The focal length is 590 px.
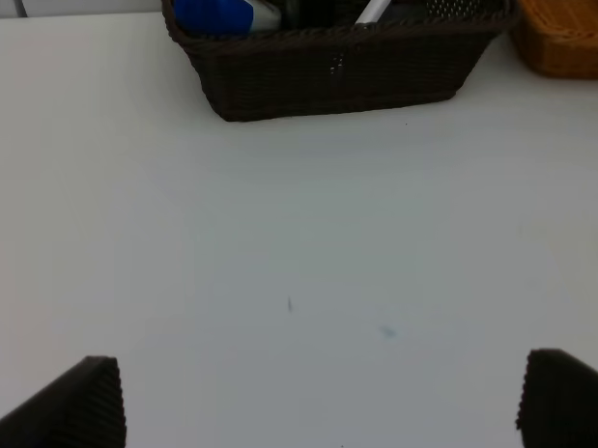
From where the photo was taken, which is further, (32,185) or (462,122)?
(462,122)

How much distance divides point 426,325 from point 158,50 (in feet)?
1.23

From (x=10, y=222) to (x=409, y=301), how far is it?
307 millimetres

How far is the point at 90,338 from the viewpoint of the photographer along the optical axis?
15.66 inches

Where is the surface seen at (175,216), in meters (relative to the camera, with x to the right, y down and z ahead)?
(-0.098, -0.006, 0.465)

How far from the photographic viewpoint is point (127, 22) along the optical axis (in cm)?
61.0

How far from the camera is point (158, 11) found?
62.9 centimetres

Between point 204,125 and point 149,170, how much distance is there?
0.228ft

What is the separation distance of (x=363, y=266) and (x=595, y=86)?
1.082 ft

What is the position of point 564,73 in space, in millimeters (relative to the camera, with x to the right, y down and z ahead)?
(262, -148, 586)

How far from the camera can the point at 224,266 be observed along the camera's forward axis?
437mm

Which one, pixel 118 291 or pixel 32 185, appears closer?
pixel 118 291

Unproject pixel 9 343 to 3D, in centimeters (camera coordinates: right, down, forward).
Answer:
(-19.2, 7.9, 39.3)

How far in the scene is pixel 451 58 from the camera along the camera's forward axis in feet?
1.69

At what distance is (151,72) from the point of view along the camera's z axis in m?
0.57

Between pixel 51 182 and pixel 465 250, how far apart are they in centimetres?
33.4

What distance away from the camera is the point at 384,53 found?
49.1 centimetres

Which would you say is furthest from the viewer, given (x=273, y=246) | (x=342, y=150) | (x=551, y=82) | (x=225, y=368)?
(x=551, y=82)

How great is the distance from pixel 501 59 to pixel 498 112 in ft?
0.27

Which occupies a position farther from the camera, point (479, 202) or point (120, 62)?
point (120, 62)

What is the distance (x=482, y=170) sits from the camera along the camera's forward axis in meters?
0.51

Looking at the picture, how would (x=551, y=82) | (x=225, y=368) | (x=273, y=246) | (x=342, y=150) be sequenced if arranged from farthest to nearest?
(x=551, y=82) → (x=342, y=150) → (x=273, y=246) → (x=225, y=368)

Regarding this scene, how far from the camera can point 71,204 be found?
46.7 centimetres
